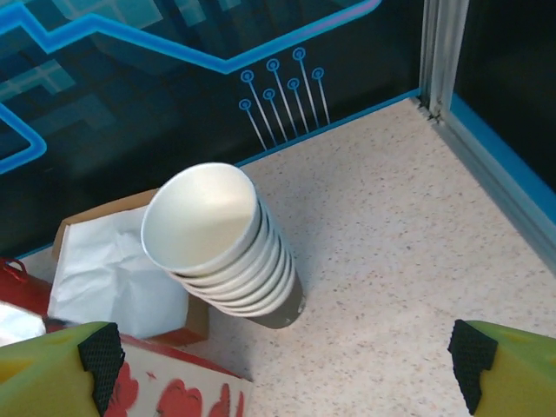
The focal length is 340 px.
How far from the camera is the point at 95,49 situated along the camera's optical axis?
0.38 metres

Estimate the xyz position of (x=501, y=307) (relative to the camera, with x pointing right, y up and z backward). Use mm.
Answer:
(222, -96, -336)

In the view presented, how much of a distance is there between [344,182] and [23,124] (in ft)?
1.37

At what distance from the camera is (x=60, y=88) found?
39.8 cm

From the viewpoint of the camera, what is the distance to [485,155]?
44.3 cm

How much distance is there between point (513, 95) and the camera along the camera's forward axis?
393mm

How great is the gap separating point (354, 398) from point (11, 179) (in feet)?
1.73

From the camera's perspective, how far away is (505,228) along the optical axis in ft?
1.24

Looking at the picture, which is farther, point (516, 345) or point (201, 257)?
point (201, 257)

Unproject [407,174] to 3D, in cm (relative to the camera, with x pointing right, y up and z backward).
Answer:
(16.8, 5.0, -44.7)

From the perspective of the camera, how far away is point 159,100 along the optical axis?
0.44 metres

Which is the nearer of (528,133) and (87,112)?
(528,133)

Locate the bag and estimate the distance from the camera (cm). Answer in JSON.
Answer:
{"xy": [113, 261], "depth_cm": 45.2}

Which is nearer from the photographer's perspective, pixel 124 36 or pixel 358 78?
pixel 124 36

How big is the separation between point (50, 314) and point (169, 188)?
0.31 meters

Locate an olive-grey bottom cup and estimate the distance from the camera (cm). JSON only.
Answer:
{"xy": [283, 311], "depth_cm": 33.0}

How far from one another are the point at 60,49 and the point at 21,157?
17.3 centimetres

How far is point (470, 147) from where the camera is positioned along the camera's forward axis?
459 mm

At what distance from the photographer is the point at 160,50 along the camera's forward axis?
1.295 ft
